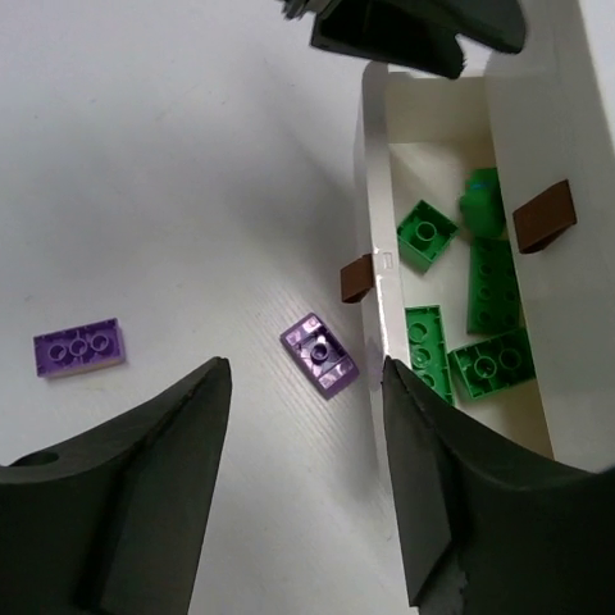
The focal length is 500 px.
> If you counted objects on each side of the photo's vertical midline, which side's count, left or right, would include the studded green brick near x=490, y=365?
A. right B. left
A
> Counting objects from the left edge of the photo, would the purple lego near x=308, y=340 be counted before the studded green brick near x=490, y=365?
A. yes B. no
A
